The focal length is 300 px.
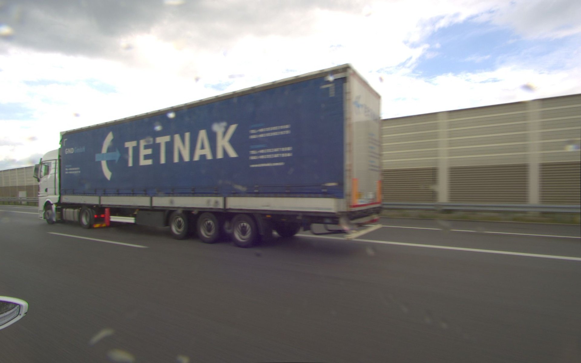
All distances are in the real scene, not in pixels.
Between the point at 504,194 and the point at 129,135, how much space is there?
17.5 m

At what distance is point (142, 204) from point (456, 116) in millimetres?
16188

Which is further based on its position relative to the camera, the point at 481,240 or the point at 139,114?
the point at 139,114

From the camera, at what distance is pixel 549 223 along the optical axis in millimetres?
13080

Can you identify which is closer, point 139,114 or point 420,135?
point 139,114

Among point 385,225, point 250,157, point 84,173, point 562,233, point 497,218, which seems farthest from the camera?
point 497,218

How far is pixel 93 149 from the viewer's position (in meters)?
11.9

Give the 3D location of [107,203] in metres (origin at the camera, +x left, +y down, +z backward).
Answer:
(6.88, 0.58, -11.15)

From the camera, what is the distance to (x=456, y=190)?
16.4 meters

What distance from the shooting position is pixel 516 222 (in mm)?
13641

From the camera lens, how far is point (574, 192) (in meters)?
13.8

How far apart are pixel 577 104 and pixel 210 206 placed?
1706 centimetres

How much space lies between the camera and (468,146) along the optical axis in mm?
16170

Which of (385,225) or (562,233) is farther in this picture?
(562,233)

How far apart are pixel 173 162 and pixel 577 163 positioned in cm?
1750

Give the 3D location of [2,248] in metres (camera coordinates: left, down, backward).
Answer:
(7.72, 1.57, -7.95)

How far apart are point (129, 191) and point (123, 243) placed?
2.56 metres

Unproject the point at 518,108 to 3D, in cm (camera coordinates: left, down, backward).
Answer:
(-1148, -383, -1500)

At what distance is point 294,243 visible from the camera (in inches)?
329

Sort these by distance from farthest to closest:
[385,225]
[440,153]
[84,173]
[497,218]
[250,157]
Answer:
[440,153] > [497,218] > [84,173] > [250,157] > [385,225]

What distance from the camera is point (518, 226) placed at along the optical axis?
12010 millimetres

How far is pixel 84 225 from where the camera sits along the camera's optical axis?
1310 cm

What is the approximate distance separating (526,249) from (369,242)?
12.5 ft
